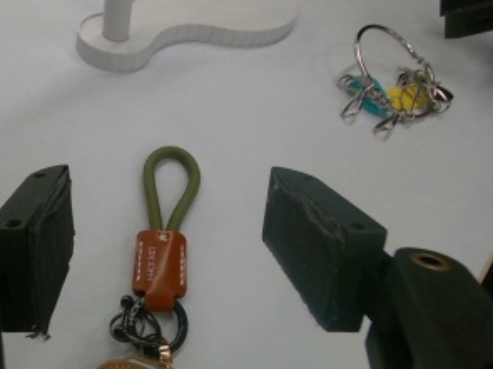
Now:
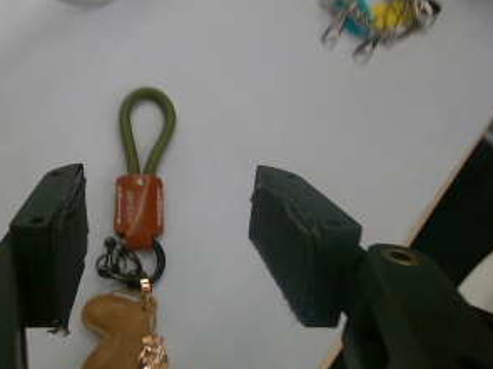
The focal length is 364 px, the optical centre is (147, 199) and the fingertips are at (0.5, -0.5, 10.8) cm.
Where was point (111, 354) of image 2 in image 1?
out of view
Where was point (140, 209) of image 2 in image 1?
[162, 266]
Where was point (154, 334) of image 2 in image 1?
out of view
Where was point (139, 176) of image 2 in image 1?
[162, 231]
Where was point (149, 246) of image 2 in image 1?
[170, 308]
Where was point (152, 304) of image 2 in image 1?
out of view
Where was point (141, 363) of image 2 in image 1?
out of view
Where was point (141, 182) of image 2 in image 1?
[164, 238]
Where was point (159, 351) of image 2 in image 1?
out of view
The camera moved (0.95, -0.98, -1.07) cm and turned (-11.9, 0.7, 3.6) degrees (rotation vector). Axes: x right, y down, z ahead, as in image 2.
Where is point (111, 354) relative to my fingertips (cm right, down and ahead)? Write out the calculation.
In image 1: out of view, so can't triangulate
Depth by eye ≈ 16.3 cm
Right of the camera = (x - centre x) * depth / focal length = (111 - 147) * 16.3 / 364 = -1.6 cm
Down from the camera = (y - centre y) * depth / focal length = (354 - 199) * 16.3 / 364 = 6.9 cm
From the fingertips = (right, down, depth) - fingertips = (-1.6, 6.9, 16.3) - (0.5, -0.5, 10.8) = (-2.1, 7.4, 5.5) cm
Is that point where the fingertips would close? no
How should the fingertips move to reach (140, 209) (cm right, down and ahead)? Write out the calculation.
In image 1: (162, 266)
Lens distortion: small
Without the rotation = (162, 266) rotated by (11.9, -0.7, -3.6) degrees = (159, 189)
Parallax in y = 189 - 209 = -20 px
Pixels from centre = 189 - 199 = -10 px
Depth = (focal length * move down - pixels from centre * move ahead) / parallax = (364 * (-0.98) - (-10) * (-1.07)) / (-20) = (-356.72 - 10.7) / (-20) = -367.42 / (-20) = 18.4 cm
Right of the camera = (x - centre x) * depth / focal length = (140 - 147) * 18.4 / 364 = -0.4 cm
Down from the camera = (y - centre y) * depth / focal length = (209 - 199) * 18.4 / 364 = 0.5 cm
From the fingertips = (right, down, depth) - fingertips = (-0.4, 0.5, 18.4) - (0.5, -0.5, 10.8) = (-0.9, 1.0, 7.6) cm
Is that point where the fingertips would close? no
